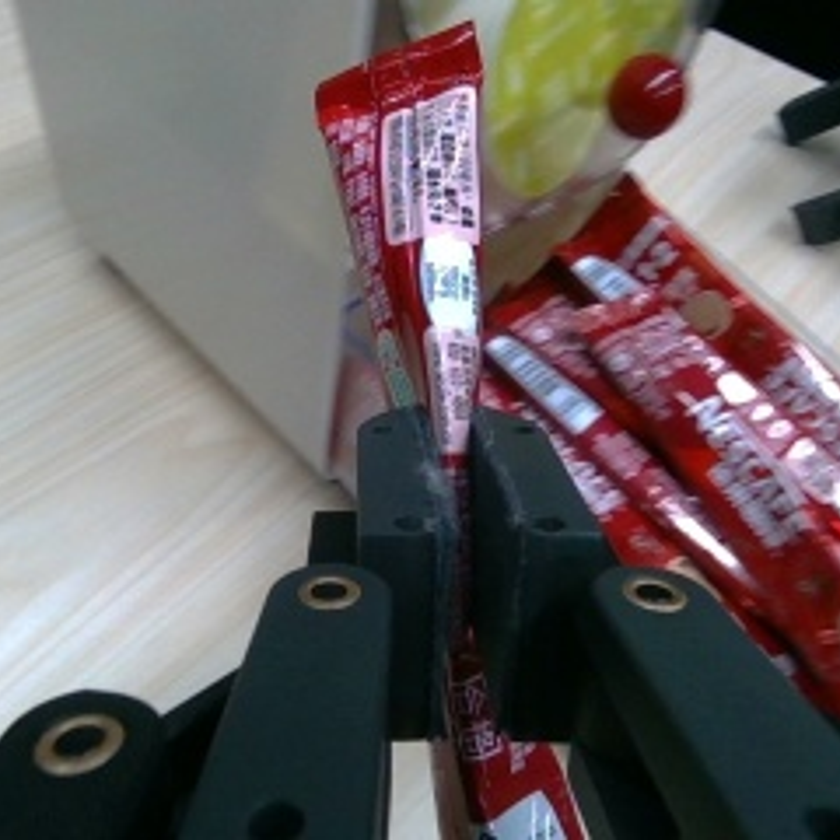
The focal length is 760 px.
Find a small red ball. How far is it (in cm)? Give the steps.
Position in the image: (649, 89)
Opposite edges: (621, 68), (673, 120)
Apparent span = √((673 - 621)² + (120 - 68)²) = 74 px
Real span ≈ 1.6 cm
Depth = focal length × real span / apparent span = 760 × 1.6 / 74 = 16.4 cm
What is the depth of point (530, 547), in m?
0.076
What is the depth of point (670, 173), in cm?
39.5
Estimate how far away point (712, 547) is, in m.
0.187
